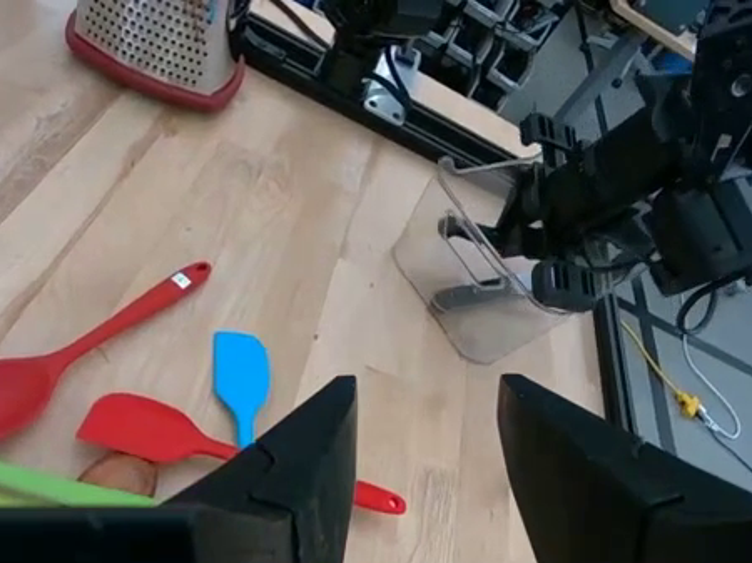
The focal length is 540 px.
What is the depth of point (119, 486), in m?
0.30
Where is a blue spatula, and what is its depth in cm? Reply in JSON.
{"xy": [239, 376], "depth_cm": 38.2}
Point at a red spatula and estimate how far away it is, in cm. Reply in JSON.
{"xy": [198, 438], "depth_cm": 33.1}
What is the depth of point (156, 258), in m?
0.41
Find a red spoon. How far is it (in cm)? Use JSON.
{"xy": [54, 368], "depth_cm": 32.0}
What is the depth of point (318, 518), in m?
0.07
